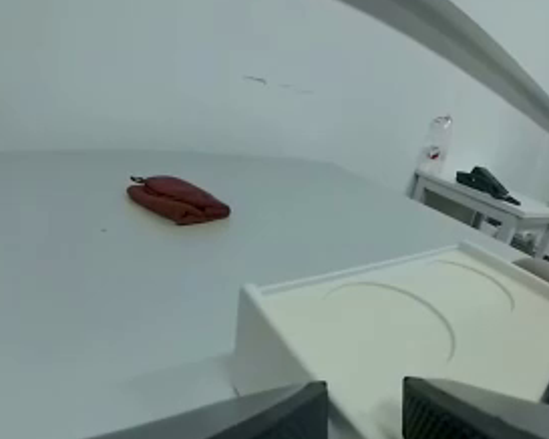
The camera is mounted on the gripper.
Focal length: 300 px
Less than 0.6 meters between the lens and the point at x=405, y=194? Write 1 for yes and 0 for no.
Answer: 0
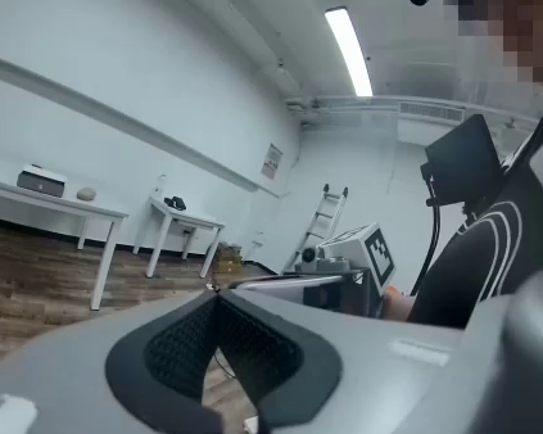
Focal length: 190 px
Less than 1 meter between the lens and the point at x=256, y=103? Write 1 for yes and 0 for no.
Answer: 0
